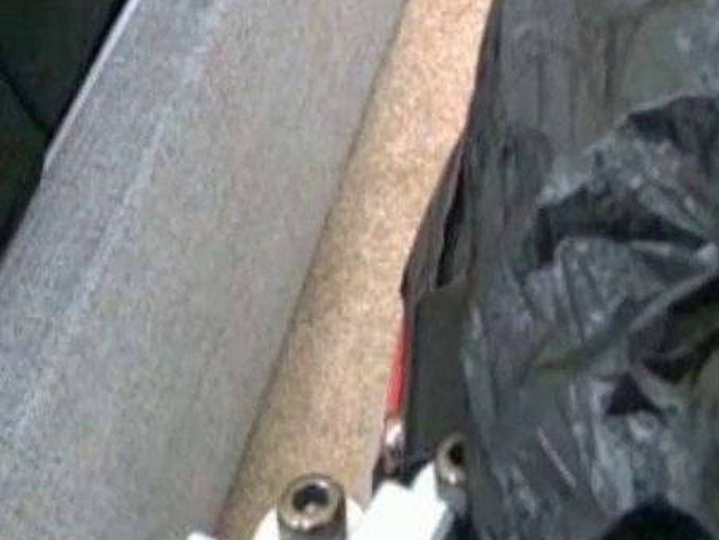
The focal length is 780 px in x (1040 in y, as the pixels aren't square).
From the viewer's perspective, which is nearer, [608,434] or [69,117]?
[608,434]

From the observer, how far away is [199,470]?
424 mm

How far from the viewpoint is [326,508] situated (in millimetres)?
95

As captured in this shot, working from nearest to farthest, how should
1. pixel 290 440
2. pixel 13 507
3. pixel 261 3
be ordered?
pixel 13 507, pixel 261 3, pixel 290 440

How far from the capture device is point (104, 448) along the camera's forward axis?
0.350 metres

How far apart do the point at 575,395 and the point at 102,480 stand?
315mm

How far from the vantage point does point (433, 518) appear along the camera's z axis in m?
0.088

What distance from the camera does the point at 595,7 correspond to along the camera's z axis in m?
0.085

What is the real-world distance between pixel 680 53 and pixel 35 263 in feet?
0.992

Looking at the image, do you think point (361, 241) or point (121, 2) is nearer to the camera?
point (121, 2)

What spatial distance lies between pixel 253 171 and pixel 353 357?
0.363 ft

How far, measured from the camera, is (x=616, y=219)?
76 mm

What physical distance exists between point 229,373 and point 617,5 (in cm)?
37.2

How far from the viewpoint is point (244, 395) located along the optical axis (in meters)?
0.455

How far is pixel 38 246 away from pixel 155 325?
57 mm

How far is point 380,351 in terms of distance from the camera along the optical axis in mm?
482

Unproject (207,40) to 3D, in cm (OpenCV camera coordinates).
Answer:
(-6.9, -8.0, 37.4)

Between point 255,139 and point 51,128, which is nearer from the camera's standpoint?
point 51,128

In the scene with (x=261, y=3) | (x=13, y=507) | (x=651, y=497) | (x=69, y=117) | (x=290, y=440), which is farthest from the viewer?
(x=290, y=440)

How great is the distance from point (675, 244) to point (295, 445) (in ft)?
1.335

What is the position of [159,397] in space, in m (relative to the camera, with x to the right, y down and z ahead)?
(-0.093, 0.045, 0.382)

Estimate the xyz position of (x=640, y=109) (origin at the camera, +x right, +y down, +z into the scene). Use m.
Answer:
(0.029, -0.012, 0.077)

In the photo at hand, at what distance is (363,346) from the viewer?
0.485m
